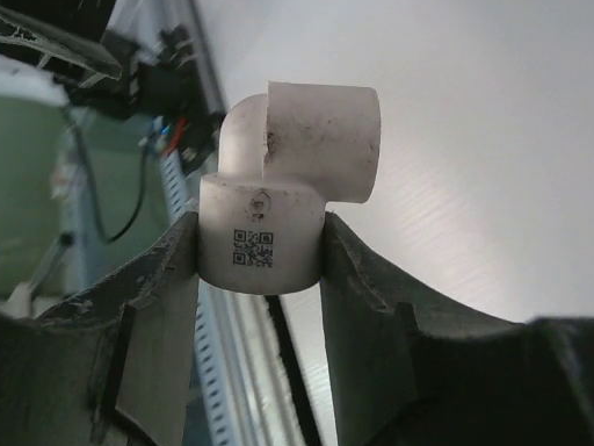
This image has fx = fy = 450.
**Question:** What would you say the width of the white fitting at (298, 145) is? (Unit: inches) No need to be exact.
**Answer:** 2

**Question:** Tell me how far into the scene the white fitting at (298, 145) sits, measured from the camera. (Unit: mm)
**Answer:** 122

